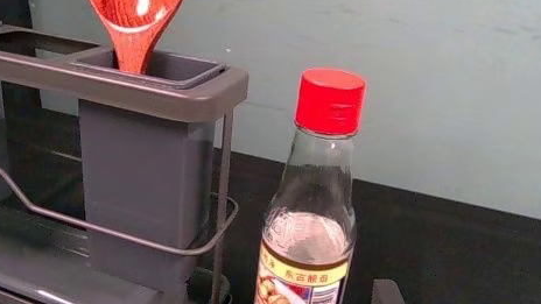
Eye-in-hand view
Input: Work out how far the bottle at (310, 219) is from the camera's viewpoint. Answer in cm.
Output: 21.4 centimeters
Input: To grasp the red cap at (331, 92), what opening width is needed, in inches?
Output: 1.1 inches
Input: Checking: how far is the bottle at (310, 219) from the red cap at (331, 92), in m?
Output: 0.062 meters
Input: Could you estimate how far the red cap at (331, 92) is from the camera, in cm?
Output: 19.0 centimeters
